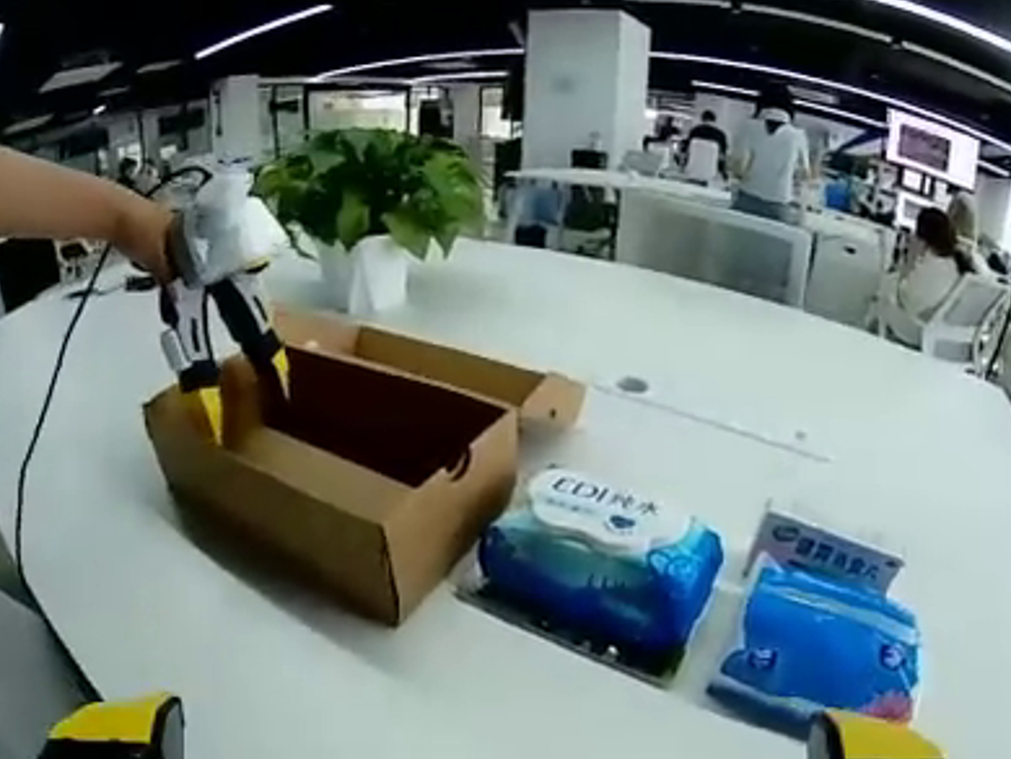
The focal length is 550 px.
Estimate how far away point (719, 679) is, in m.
0.285
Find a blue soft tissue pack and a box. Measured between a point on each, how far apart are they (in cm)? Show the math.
Blue soft tissue pack: at (618, 568), depth: about 31.4 cm
Box: at (371, 477), depth: about 46.8 cm
Offset across the image: about 18.7 cm
Depth offset = 46.8 - 31.4 = 15.4 cm
Distance = sqrt(offset across the image^2 + depth offset^2) = sqrt(18.7^2 + 15.4^2) = 24.2 cm
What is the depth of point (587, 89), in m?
4.649
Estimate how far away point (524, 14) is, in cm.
447.0
